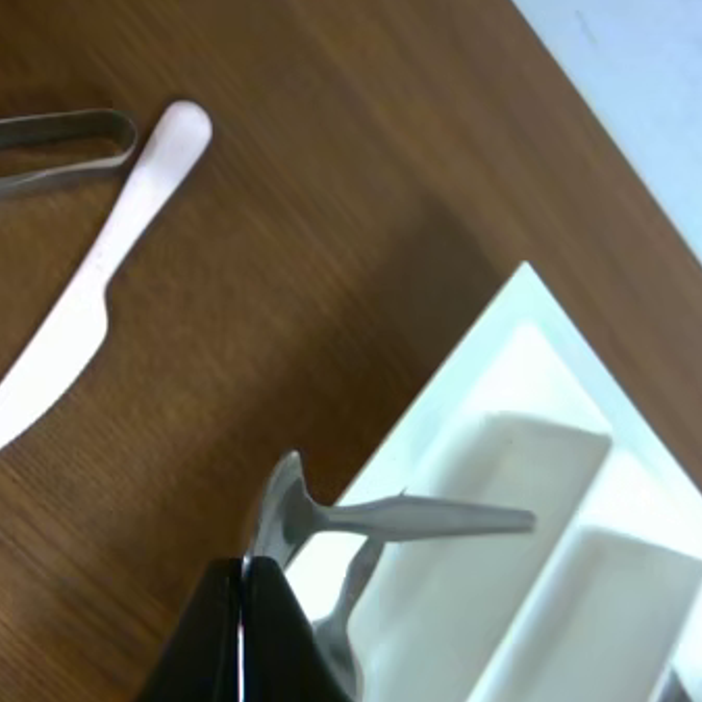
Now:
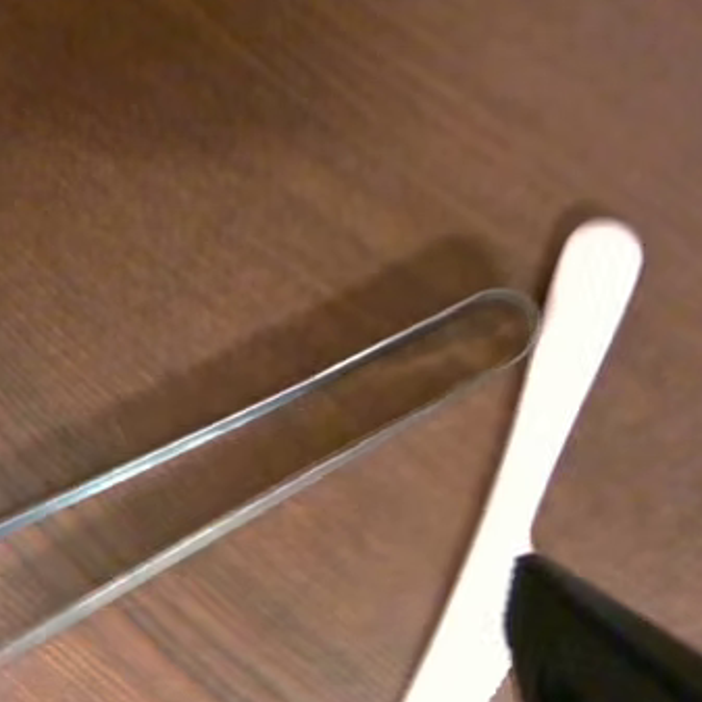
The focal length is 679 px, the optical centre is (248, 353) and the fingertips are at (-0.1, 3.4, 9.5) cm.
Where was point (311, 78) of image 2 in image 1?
out of view
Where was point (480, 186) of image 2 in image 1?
[121, 59]
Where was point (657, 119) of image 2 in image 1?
[238, 63]
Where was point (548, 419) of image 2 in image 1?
[135, 215]
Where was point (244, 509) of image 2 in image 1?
out of view
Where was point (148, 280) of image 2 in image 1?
out of view
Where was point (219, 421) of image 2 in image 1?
out of view
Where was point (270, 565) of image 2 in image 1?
out of view
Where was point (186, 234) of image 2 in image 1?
out of view
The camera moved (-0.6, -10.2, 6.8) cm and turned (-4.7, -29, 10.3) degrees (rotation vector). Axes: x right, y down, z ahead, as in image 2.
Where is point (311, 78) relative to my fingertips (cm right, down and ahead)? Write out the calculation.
In image 1: out of view, so can't triangulate
Estimated depth: about 22.4 cm
Right of the camera = (x - centre x) * depth / focal length = (311 - 248) * 22.4 / 679 = 2.1 cm
Down from the camera = (y - centre y) * depth / focal length = (78 - 353) * 22.4 / 679 = -9.1 cm
From the fingertips = (right, down, depth) - fingertips = (2.1, -9.1, 22.4) - (-0.1, 3.4, 9.5) = (2.2, -12.5, 12.9) cm
Between the fingers? no
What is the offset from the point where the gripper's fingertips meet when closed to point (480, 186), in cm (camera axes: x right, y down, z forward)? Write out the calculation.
In image 1: (121, 59)
Lens distortion: small
With the camera's turn undone = (121, 59) rotated by (4.7, 29, -10.3) degrees = (413, -18)
Disparity in y = -18 - 186 = -204 px
Pixels from centre = -18 - 353 = -371 px
Depth = (focal length * move down - pixels from centre * move ahead) / disparity = (679 * (-10.2) - (-371) * 6.8) / (-204) = (-6925.8 - (-2522.8)) / (-204) = -4403 / (-204) = 21.6 cm
Right of the camera = (x - centre x) * depth / focal length = (480 - 248) * 21.6 / 679 = 7.4 cm
Down from the camera = (y - centre y) * depth / focal length = (186 - 353) * 21.6 / 679 = -5.3 cm
From the fingertips = (right, down, depth) - fingertips = (7.4, -5.3, 21.6) - (-0.1, 3.4, 9.5) = (7.5, -8.7, 12.1) cm
Between the fingers? no
